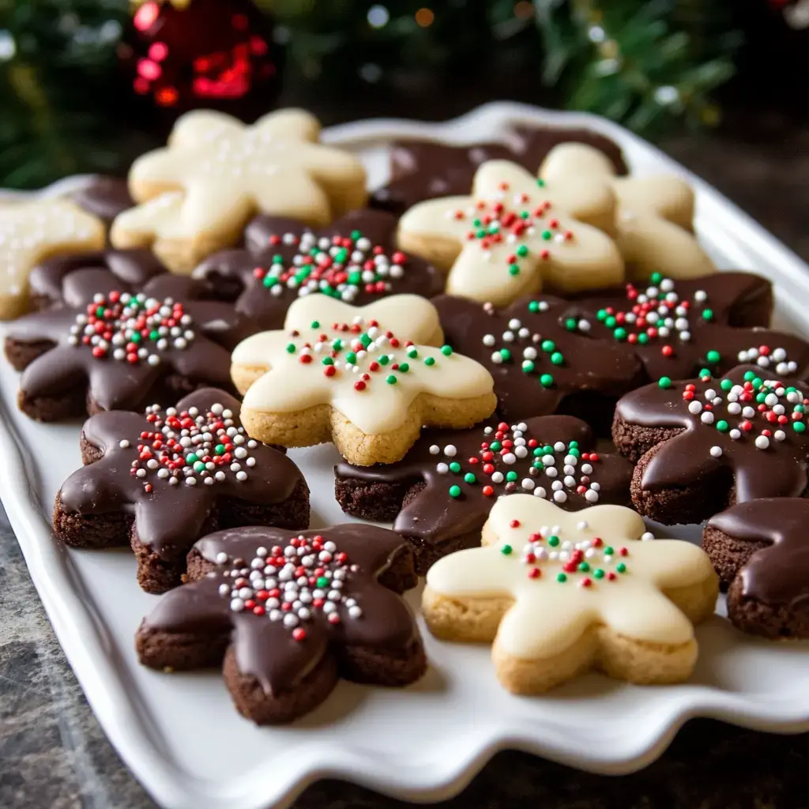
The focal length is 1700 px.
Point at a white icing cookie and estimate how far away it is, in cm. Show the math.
Pixel: (573, 596)
Opposite edges: (428, 584), (712, 606)
Size in pixels = sqrt((712 - 428)**2 + (606 - 584)**2) = 285 px
Real size ~ 6.0 cm
Distance = focal length * real size / size in pixels = 1700 * 6.0 / 285 = 35.8 cm
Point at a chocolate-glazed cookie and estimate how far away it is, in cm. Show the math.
Pixel: (477, 479)
Opposite edges: (341, 506), (630, 464)
Size in pixels = sqrt((630 - 341)**2 + (506 - 464)**2) = 292 px
Real size ~ 6.7 cm
Distance = focal length * real size / size in pixels = 1700 * 6.7 / 292 = 39.0 cm
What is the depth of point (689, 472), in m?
0.384
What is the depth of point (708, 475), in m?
0.385
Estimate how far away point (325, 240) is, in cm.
45.7
